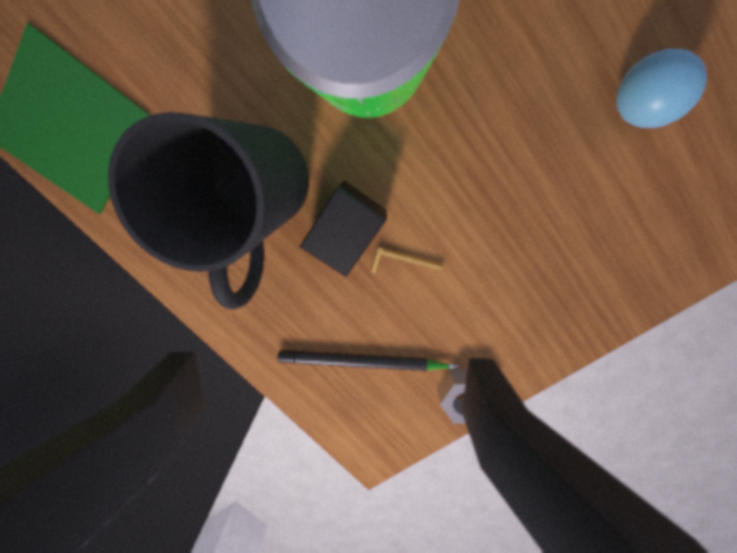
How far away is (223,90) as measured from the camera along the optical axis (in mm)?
232

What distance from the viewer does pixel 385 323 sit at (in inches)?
11.24

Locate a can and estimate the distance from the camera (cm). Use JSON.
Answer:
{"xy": [357, 46], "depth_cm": 12.5}

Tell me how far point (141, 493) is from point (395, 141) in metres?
0.595

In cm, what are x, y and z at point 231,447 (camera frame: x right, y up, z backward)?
(-26.1, -32.4, -67.5)

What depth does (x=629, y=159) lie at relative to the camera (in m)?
0.235

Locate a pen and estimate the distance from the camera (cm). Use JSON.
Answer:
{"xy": [360, 360], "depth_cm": 28.8}

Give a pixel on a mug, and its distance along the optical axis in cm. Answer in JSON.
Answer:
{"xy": [206, 193], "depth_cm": 23.5}

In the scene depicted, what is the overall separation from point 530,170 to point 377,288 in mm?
135

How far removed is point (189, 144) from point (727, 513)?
2.331 metres

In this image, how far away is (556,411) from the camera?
135.6 centimetres

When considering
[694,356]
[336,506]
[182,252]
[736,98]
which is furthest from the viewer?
[336,506]

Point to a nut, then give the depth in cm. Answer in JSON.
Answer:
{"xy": [449, 390], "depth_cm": 28.1}

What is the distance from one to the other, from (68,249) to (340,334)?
65.3 cm

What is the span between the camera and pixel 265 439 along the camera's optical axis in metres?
1.471

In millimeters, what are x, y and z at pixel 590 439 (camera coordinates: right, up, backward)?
(873, -641, -1396)

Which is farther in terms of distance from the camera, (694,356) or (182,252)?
(694,356)

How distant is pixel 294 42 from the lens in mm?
125

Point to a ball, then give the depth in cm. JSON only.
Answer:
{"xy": [661, 88], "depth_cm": 18.8}

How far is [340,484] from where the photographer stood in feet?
5.052

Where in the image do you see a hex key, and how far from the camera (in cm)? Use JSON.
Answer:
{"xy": [402, 257], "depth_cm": 26.1}

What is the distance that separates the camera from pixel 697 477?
143.8cm

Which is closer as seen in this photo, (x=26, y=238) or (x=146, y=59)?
(x=146, y=59)
